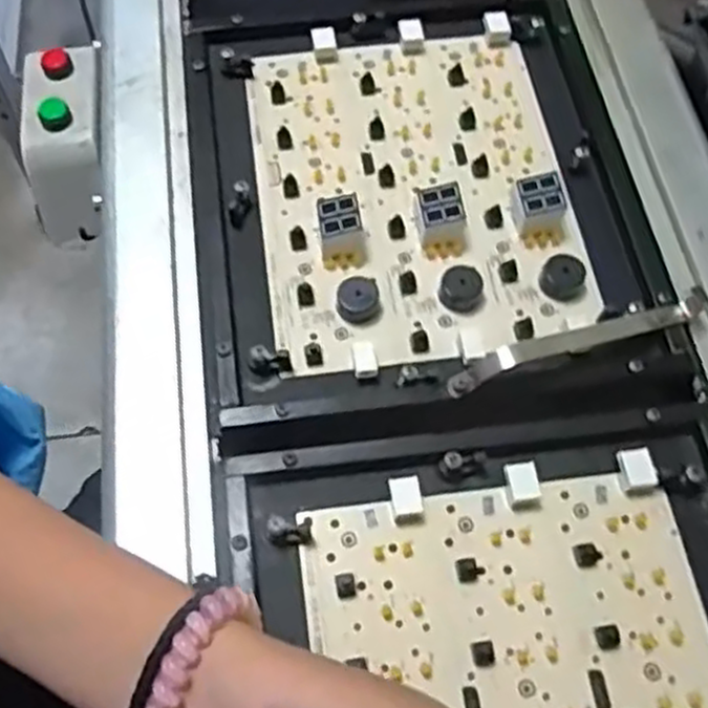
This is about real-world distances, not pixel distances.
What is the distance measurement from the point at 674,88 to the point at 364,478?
0.288 meters

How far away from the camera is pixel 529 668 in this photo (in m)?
0.331

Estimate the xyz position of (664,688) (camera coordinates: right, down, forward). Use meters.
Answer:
(0.127, 0.137, 0.330)

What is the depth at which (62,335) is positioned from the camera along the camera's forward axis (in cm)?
126.0

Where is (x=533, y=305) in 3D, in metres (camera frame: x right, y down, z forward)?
(0.091, -0.024, 0.413)

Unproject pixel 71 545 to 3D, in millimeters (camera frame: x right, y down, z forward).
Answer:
(-108, 73, 300)

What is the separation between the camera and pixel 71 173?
44.6cm

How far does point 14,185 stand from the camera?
1347 mm

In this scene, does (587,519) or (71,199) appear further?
(71,199)

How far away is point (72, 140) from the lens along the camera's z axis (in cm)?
44.3

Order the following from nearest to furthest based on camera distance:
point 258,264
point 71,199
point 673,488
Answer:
point 673,488 → point 258,264 → point 71,199

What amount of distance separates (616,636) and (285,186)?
0.274 m

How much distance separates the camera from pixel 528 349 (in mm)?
370

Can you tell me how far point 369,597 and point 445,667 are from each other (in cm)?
4.2

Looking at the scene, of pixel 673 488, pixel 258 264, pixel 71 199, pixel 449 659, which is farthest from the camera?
pixel 71 199

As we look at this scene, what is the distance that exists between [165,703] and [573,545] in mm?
193

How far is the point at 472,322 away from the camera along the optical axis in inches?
15.84

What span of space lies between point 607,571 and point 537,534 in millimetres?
33

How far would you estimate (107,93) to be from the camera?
18.07 inches

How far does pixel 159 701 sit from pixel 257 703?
31mm

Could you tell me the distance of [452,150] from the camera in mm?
459

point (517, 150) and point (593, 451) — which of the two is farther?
point (517, 150)

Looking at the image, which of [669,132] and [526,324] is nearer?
[526,324]
